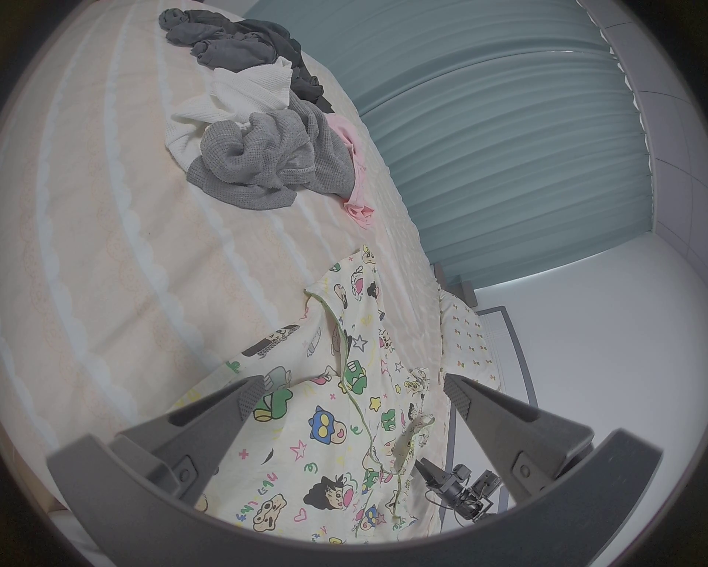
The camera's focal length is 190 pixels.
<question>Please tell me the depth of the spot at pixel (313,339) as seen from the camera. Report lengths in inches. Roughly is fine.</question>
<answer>9 inches</answer>
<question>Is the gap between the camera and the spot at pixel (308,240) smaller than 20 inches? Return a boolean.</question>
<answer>true</answer>
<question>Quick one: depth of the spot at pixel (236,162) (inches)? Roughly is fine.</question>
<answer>6 inches</answer>
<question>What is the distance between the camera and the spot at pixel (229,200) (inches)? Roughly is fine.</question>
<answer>7 inches</answer>
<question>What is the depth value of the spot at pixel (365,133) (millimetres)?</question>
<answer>854 millimetres</answer>
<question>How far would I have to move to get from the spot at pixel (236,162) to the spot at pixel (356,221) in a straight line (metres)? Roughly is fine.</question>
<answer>0.31 metres</answer>
